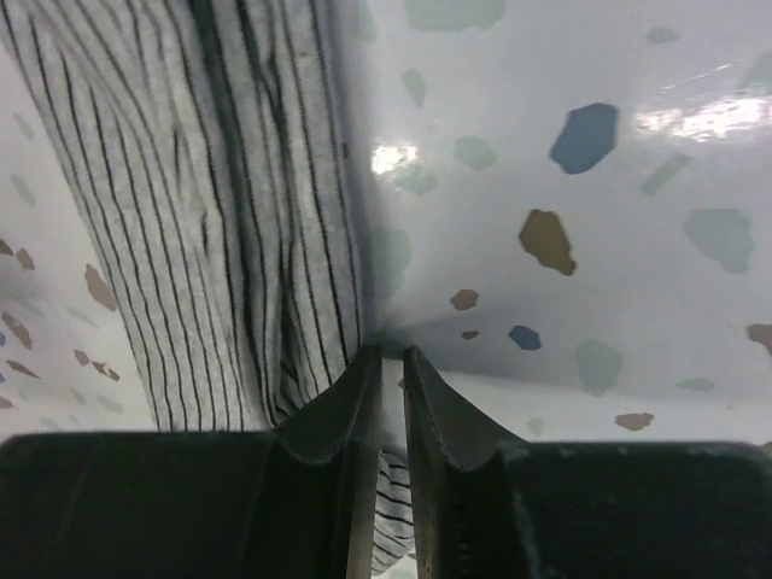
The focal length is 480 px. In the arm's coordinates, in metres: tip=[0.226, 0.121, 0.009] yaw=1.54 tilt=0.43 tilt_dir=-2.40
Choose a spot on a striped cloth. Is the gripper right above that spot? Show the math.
Striped cloth: at (188, 113)
Where the gripper would land: (391, 353)
Error right in the picture: about -0.048 m
Error up in the picture: about 0.071 m
Picture right, in the arm's axes = (cos(yaw), sin(yaw)) = (cos(1.54), sin(1.54)) = (0.031, 1.000)
Picture up, in the arm's axes = (-sin(yaw), cos(yaw)) = (-1.000, 0.031)
Move = error right * picture right + error up * picture up = -0.048 * (0.031, 1.000) + 0.071 * (-1.000, 0.031) = (-0.072, -0.046) m
Target = tip + move = (0.226, 0.121) + (-0.072, -0.046) = (0.154, 0.075) m
Distance to move = sqrt((-0.072)^2 + (-0.046)^2) = 0.085 m
Lined up (within 0.02 m)? 0.085 >= 0.02, so no
